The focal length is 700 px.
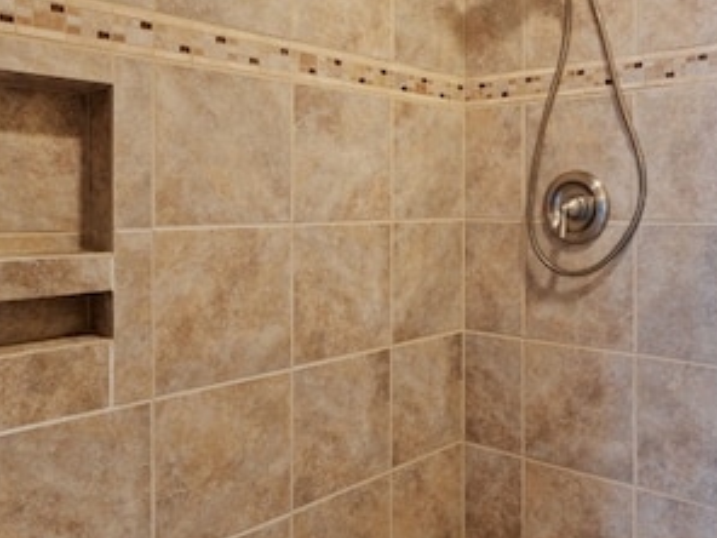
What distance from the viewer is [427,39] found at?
5.68 ft

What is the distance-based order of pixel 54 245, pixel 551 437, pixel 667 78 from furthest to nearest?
pixel 551 437 > pixel 667 78 > pixel 54 245

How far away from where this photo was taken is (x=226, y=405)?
55.3 inches

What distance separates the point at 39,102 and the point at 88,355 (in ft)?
1.39

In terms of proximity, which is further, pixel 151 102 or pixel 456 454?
pixel 456 454

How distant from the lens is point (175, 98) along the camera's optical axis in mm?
1281

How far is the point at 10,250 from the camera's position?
1189mm

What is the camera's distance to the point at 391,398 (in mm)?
1717

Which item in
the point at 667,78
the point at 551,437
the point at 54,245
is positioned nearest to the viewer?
the point at 54,245

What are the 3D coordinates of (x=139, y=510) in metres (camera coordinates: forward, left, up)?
(1.30, 0.36, -0.41)

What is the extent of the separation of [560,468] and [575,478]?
0.04 metres

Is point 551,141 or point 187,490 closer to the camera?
point 187,490

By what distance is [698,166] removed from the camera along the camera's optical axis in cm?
143

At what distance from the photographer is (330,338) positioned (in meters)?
1.58

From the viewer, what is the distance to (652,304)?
1531 mm

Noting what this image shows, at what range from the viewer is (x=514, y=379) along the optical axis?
1.80m

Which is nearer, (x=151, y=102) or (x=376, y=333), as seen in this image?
(x=151, y=102)

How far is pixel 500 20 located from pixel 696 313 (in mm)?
883

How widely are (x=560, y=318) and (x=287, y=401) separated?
685 millimetres

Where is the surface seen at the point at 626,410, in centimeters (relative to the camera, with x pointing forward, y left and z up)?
(159, -63, -33)

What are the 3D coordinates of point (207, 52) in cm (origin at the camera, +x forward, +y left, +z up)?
(131, 27, 41)

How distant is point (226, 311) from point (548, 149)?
865 millimetres

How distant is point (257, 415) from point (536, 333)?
2.35ft
